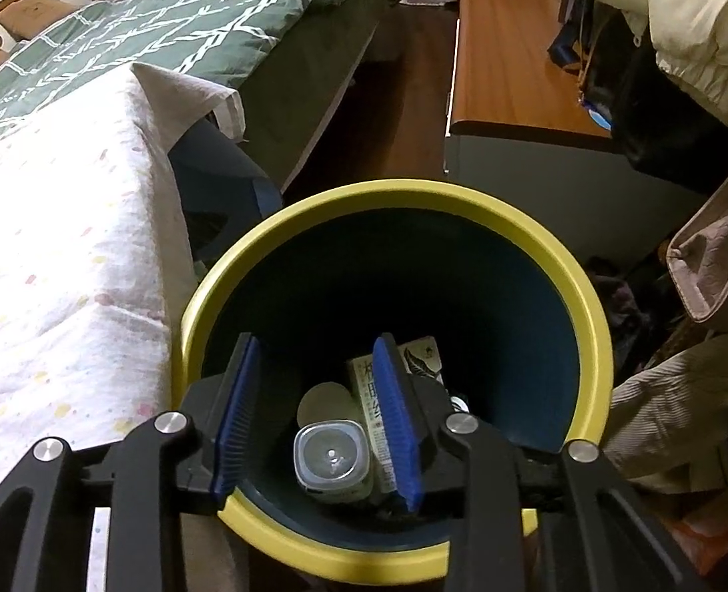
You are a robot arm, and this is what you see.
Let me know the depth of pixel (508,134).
49.2 centimetres

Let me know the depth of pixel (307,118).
104.2 centimetres

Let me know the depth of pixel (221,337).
23.5 centimetres

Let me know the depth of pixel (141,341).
17.3 centimetres

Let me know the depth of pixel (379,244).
28.3 centimetres

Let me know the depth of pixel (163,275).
21.3 centimetres

